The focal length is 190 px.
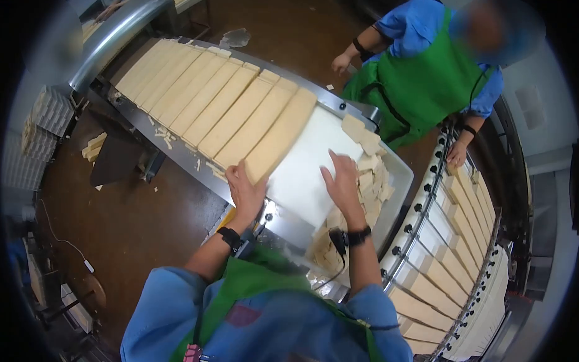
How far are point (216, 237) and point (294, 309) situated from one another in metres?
0.252

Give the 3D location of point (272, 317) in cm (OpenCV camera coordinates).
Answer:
(-2.5, 18.5, 21.3)

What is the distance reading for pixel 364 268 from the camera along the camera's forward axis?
38.5 centimetres

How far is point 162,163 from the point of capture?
58.10 inches

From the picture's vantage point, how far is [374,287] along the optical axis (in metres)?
0.362

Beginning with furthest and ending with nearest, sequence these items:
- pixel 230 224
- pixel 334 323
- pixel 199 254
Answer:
pixel 230 224
pixel 199 254
pixel 334 323

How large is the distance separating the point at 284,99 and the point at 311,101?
95 millimetres

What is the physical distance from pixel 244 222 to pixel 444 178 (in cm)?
91.0

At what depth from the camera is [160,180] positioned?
1.452 metres

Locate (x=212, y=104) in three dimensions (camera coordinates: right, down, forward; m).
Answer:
(-0.269, -0.268, 0.596)

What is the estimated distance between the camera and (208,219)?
148.3 cm

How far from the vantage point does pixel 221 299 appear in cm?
22.8

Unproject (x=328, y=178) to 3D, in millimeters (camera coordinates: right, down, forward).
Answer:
(95, -5, 463)

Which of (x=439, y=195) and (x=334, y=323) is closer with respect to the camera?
(x=334, y=323)

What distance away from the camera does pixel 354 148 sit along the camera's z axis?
0.647 metres

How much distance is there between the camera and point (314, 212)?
593mm

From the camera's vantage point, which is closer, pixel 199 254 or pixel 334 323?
pixel 334 323

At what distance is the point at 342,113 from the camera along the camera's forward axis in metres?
0.668

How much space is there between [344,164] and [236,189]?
0.290 m

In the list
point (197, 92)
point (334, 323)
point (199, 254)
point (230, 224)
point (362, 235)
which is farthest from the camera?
point (197, 92)

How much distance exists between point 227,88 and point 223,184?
34.8cm

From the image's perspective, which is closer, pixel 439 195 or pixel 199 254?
pixel 199 254

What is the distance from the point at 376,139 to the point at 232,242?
58.5cm
